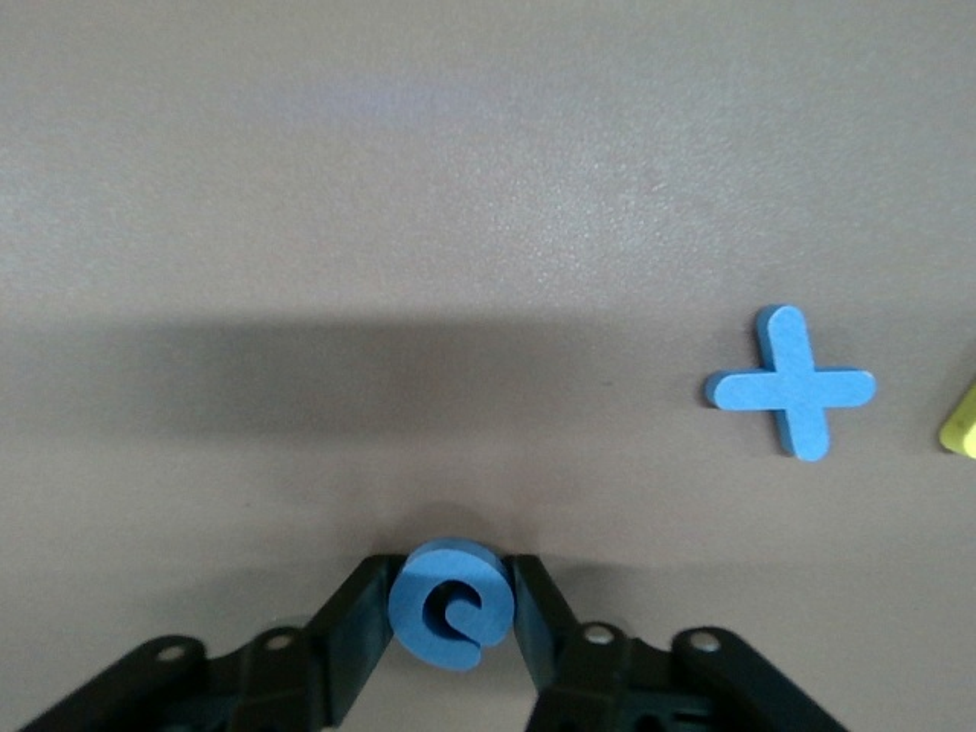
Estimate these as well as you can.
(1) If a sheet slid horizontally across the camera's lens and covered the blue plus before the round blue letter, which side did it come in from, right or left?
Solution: right
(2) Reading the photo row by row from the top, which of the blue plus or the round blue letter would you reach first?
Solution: the blue plus
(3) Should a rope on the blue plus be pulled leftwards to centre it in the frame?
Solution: yes
